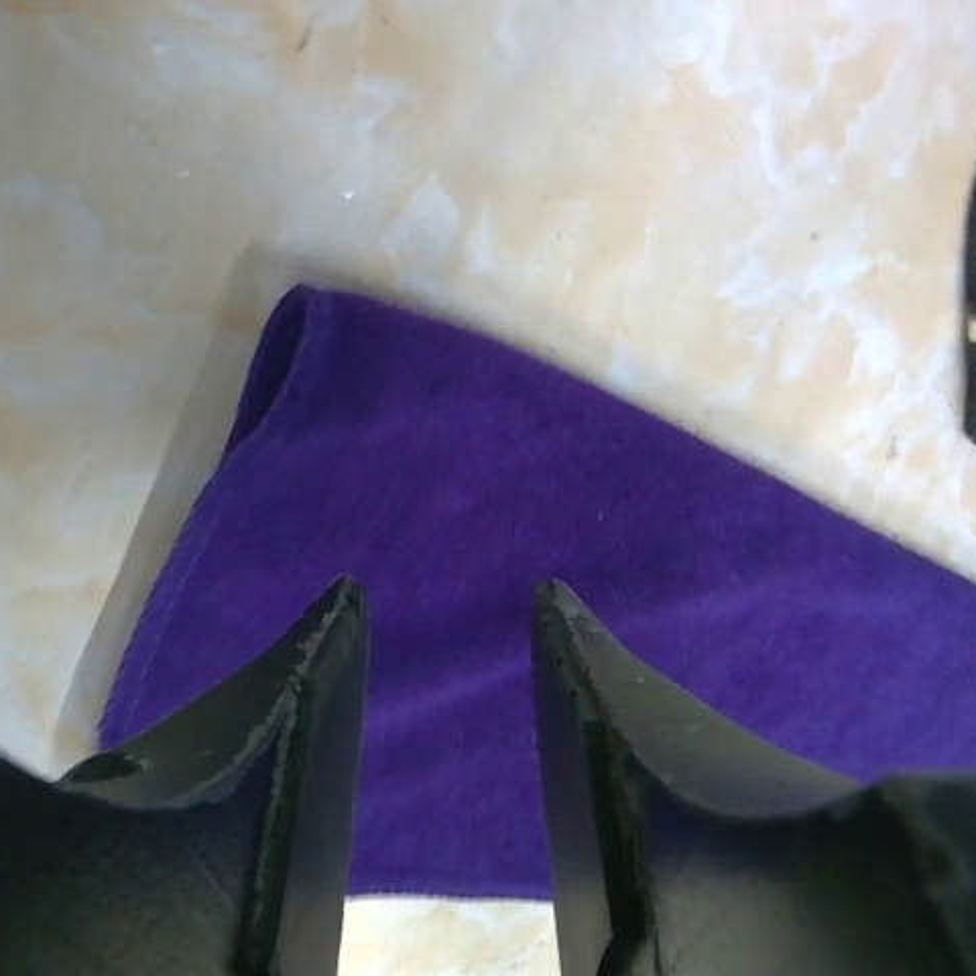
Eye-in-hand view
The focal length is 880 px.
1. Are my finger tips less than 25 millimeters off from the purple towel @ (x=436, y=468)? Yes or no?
no
